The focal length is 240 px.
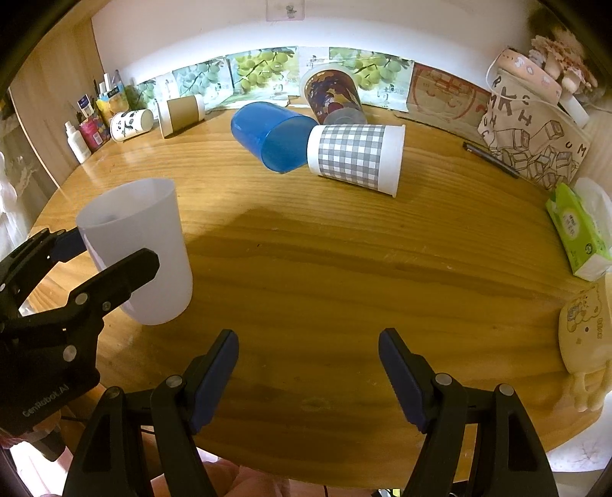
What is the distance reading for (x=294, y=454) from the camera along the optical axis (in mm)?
114

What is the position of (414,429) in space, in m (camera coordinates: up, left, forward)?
(-0.106, -0.069, 0.118)

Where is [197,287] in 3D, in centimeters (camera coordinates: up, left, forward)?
(-1.4, 8.9, 17.1)

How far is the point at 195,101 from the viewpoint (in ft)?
0.935

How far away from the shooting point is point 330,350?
0.486 ft

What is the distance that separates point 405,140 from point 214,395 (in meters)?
0.349

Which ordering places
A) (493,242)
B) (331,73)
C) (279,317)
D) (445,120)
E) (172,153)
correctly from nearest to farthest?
(279,317) < (493,242) < (331,73) < (172,153) < (445,120)

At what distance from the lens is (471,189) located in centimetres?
22.9

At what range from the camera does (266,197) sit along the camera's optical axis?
0.712ft

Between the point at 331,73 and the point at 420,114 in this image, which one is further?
the point at 420,114

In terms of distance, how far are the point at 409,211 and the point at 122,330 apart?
0.283m

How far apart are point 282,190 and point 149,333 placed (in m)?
0.177

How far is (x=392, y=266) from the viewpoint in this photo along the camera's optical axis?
178 millimetres

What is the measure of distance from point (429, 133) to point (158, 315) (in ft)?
1.354

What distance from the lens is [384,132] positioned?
0.539 ft

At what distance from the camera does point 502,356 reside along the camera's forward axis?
13.6cm

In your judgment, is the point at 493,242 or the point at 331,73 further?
the point at 331,73

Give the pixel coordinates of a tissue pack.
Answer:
(578, 233)
